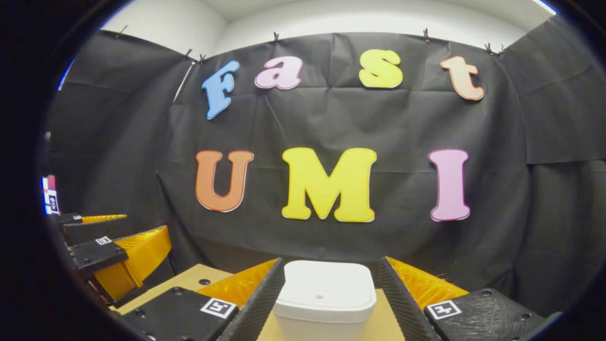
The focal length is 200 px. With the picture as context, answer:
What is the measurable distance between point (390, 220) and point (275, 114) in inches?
24.89

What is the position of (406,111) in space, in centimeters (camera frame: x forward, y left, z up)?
(65.2, -37.2, 26.0)

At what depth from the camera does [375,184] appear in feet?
2.121

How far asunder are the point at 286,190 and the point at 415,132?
52.5 cm

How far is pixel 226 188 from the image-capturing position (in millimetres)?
811

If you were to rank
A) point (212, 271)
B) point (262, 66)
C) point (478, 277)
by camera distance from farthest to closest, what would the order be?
point (262, 66)
point (212, 271)
point (478, 277)

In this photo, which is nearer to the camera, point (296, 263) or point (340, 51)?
point (296, 263)

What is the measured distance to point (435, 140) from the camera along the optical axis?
1.979 feet

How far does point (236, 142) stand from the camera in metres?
0.836

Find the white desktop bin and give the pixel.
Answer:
(325, 309)

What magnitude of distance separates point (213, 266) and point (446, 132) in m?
1.172

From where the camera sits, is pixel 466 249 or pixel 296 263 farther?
pixel 466 249

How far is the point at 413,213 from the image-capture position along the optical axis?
1.948 feet

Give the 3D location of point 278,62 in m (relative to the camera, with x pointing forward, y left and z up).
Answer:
(0.854, 0.137, 0.597)

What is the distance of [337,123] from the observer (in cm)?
71.9

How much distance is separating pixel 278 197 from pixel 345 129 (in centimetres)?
37.0

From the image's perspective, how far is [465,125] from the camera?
1.846 ft

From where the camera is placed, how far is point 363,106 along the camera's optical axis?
2.304ft
